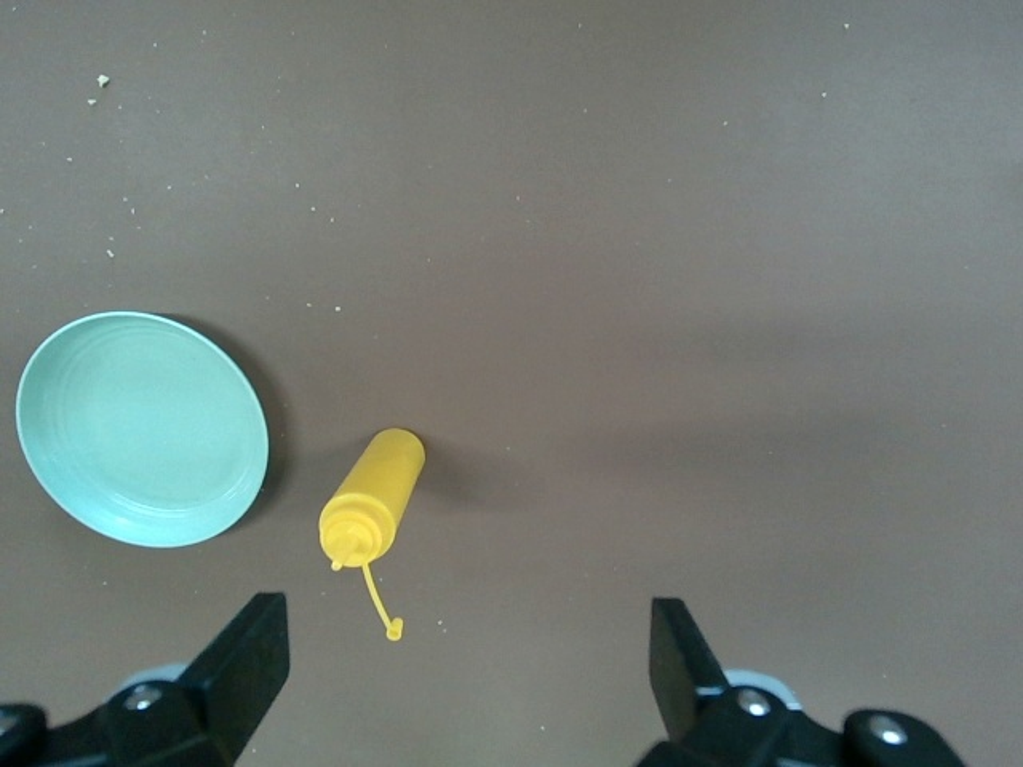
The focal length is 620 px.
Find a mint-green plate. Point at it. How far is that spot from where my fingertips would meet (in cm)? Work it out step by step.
Where the fingertips would meet: at (475, 611), depth ≈ 16.4 cm
Mint-green plate: at (144, 438), depth ≈ 51.0 cm
Forward = object depth - fingertip depth = 51.0 - 16.4 = 34.6 cm
Right of the fingertips ≈ -29.7 cm
Down from the fingertips ≈ -1.6 cm
Total distance = √(forward² + right² + down²) = √(34.6² + (-29.7)² + (-1.6)²) = 45.6 cm
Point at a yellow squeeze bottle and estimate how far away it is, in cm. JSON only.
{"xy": [360, 520], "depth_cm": 37.7}
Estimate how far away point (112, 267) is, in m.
0.476
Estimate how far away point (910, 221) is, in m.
0.464
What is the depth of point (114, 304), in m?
0.484
